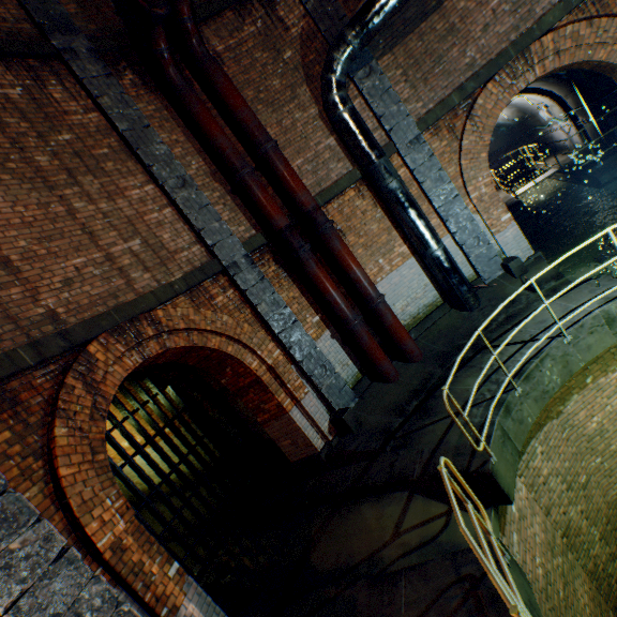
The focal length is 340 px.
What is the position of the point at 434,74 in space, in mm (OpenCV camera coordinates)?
(3083, -5692, 8523)

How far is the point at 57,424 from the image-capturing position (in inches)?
156

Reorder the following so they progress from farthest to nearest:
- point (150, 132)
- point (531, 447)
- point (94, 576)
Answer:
point (150, 132), point (531, 447), point (94, 576)

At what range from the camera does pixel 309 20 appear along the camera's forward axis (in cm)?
861

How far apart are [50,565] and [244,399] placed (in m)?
4.42

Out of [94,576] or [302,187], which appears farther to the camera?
[302,187]

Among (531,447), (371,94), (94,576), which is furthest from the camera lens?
(371,94)

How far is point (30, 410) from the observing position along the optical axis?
13.1 ft

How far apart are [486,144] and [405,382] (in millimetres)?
6324

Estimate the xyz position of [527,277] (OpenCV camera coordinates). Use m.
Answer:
(5.50, -0.75, 8.49)

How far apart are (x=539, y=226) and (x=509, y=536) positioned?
10.9 meters

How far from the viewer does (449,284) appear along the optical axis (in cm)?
875

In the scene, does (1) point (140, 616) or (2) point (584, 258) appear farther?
(2) point (584, 258)

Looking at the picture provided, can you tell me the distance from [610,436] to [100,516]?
8.62 m

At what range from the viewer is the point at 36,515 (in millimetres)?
3268

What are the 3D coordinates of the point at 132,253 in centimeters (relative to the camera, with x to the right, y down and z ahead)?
(-316, -98, 629)

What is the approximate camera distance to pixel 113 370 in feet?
16.7

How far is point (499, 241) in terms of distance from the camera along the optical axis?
9.01 m

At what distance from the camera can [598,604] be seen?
5.69 m

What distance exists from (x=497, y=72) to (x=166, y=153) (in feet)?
25.3

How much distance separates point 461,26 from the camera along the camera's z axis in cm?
813

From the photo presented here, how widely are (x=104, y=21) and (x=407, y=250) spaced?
27.6 feet

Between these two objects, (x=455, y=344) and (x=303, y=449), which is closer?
(x=303, y=449)
